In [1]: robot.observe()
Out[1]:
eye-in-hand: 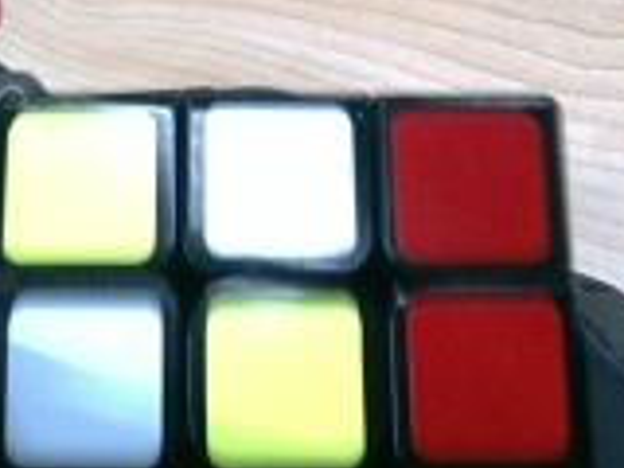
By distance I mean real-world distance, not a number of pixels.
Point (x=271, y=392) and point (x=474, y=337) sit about 0.8 in from each other.
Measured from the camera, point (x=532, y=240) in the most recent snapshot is 3.4 in away.
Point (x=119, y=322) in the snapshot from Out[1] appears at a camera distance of 3.1 in.
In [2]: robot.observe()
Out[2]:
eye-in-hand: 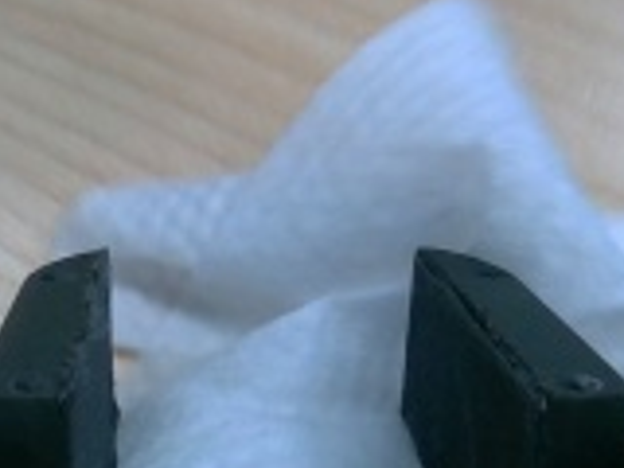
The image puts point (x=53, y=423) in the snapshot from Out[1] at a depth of 3.0 in.
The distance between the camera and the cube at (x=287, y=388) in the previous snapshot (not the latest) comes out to 3.1 in.
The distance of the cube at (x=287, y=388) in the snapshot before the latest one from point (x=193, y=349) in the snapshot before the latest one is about 0.4 in.
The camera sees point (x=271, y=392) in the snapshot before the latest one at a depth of 3.1 in.
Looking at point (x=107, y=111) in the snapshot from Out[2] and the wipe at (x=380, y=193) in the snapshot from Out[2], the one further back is point (x=107, y=111) in the snapshot from Out[2].
